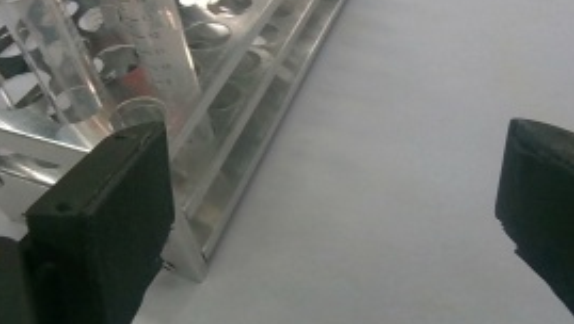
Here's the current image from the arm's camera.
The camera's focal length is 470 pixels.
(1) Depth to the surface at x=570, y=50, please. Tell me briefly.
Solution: Its depth is about 274 mm.
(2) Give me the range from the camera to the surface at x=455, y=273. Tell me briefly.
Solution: Its depth is about 188 mm.
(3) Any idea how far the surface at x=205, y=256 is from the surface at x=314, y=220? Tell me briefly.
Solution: Close to 51 mm.
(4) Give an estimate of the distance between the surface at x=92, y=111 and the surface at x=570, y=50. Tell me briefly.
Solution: Around 270 mm.
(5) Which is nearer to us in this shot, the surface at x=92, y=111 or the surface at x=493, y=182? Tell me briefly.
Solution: The surface at x=92, y=111 sits closer.
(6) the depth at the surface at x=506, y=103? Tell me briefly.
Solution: Its depth is about 249 mm.
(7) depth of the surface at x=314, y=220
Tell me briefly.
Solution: Estimated at 210 mm.
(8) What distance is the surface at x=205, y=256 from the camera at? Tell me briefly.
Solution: That's 192 mm.
